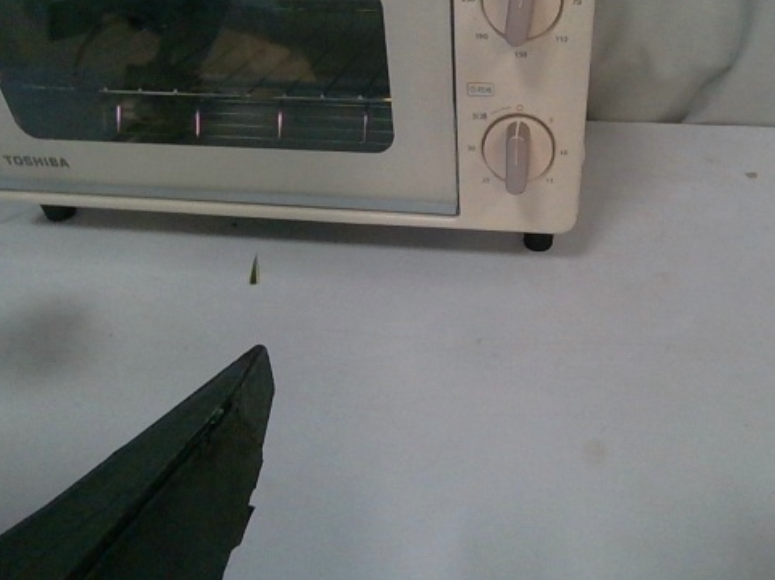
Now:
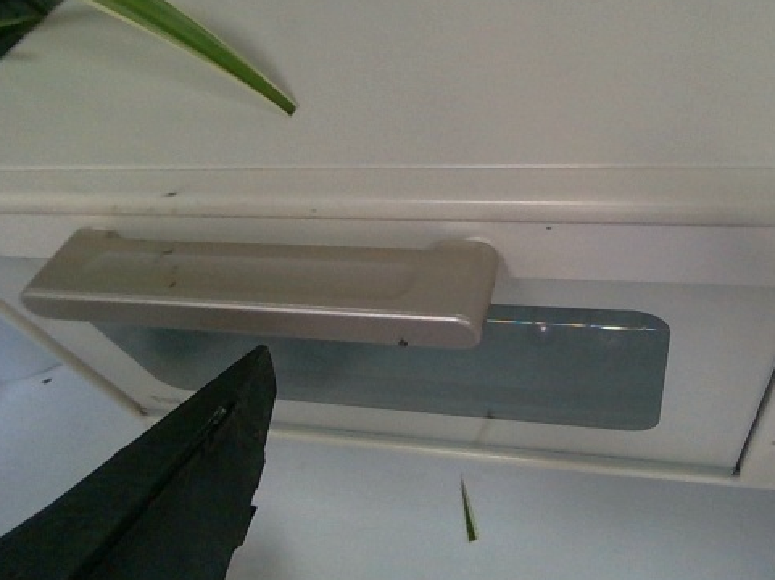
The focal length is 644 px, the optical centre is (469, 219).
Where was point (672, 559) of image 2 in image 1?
[411, 292]
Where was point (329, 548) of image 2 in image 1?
[131, 287]
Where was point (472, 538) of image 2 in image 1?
[254, 282]
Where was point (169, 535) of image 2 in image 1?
on the gripper
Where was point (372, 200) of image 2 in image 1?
out of view
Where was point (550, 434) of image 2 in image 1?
[322, 168]
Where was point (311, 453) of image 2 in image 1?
[135, 240]
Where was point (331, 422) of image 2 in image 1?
[155, 178]
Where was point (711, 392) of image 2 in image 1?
[419, 83]
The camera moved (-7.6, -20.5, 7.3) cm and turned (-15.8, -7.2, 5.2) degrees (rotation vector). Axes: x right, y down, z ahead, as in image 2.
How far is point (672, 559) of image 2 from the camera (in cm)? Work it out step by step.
In image 1: (411, 292)
Lens distortion: small
Without the rotation = (411, 292) rotated by (15.8, 7.2, -5.2) degrees = (491, 115)
Shift in y = 115 - 559 = -444 px
Pixels from centre = 115 - 219 = -104 px
Depth = (focal length * move down - pixels from centre * move ahead) / shift = (644 * (-20.5) - (-104) * 7.3) / (-444) = (-13202 - (-759.2)) / (-444) = -12442.8 / (-444) = 28.0 cm
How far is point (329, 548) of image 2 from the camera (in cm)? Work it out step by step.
In image 1: (131, 287)
Lens distortion: small
Without the rotation = (131, 287) rotated by (15.8, 7.2, -5.2) degrees = (227, 135)
Shift in y = 135 - 548 = -413 px
Pixels from centre = 135 - 219 = -84 px
Depth = (focal length * move down - pixels from centre * move ahead) / shift = (644 * (-20.5) - (-84) * 7.3) / (-413) = (-13202 - (-613.2)) / (-413) = -12588.8 / (-413) = 30.5 cm
